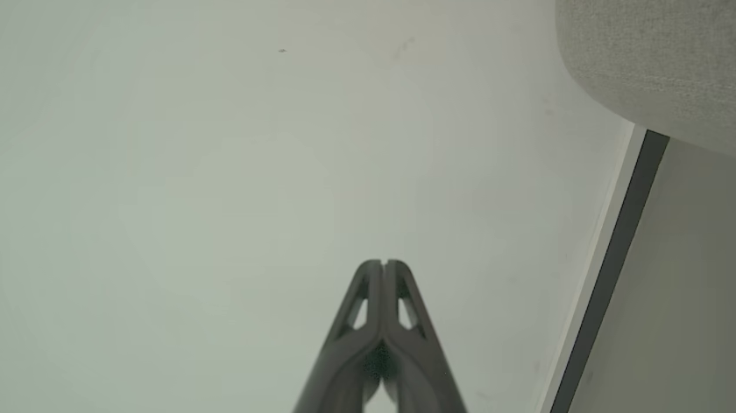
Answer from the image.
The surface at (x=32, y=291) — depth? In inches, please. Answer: ~28.5 inches
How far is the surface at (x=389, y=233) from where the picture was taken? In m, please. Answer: ~0.696 metres
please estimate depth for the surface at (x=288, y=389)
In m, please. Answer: ~0.809 metres
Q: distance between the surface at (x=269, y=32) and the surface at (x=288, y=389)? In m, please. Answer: ~0.628 metres
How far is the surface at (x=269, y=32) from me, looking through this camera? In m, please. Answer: ~0.593 metres
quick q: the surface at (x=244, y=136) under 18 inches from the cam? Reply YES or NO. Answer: NO
